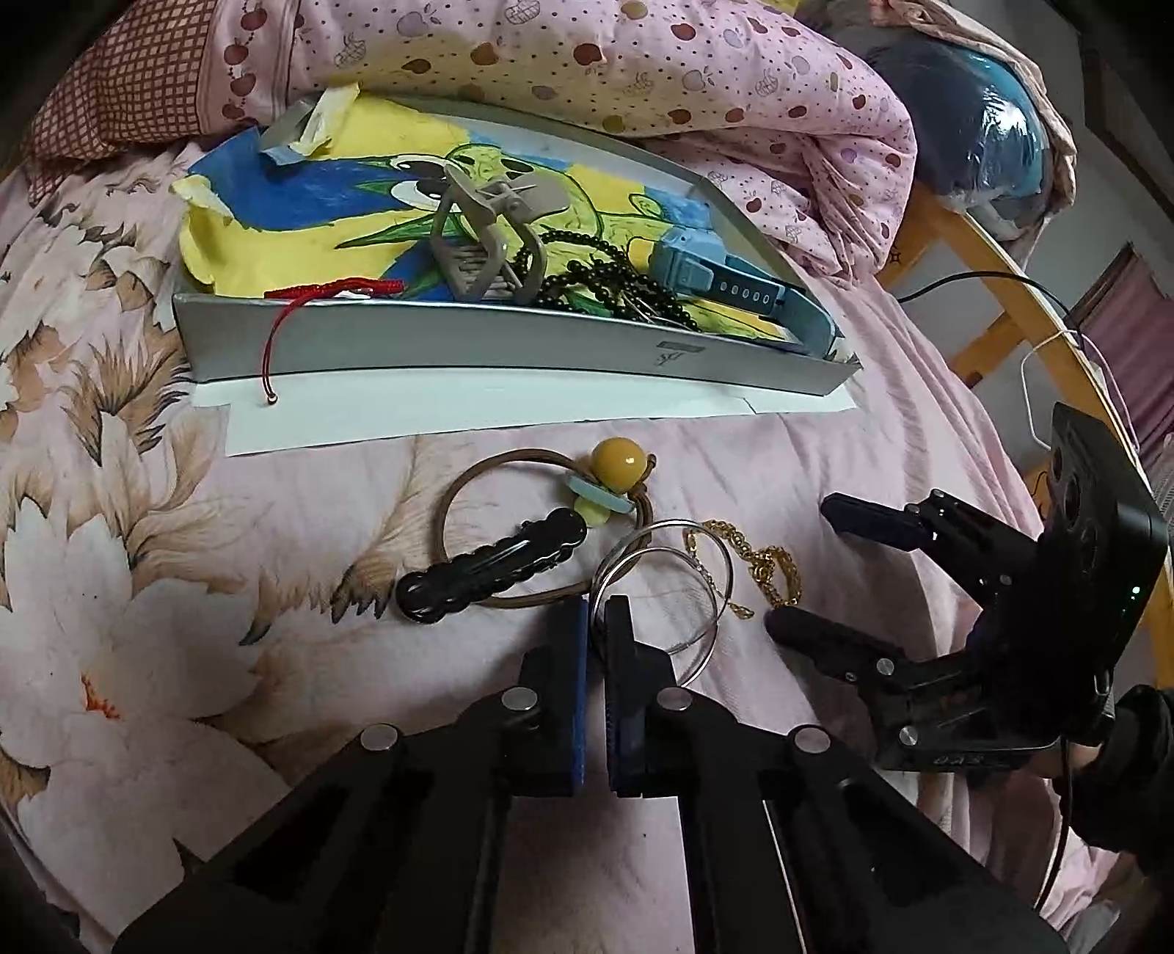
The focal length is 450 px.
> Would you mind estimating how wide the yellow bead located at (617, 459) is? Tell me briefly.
Somewhere near 1.6 cm.
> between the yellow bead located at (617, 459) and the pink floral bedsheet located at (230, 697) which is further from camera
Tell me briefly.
Probably the yellow bead.
